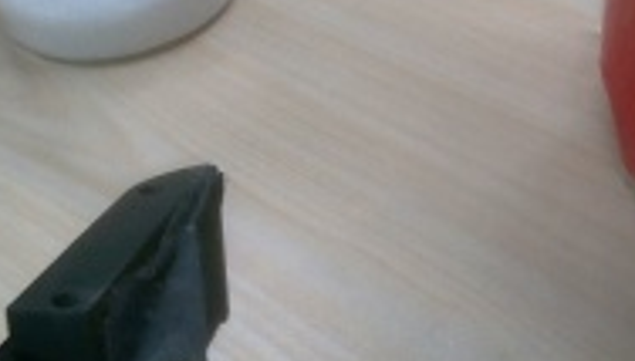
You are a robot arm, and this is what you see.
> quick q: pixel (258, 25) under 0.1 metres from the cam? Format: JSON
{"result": false}
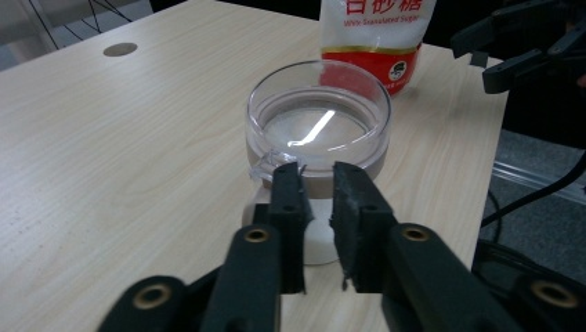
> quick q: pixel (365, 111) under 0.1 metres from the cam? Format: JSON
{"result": false}
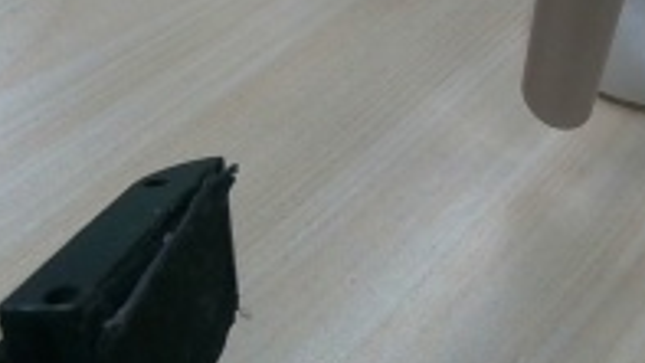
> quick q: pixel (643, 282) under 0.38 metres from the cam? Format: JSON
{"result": true}
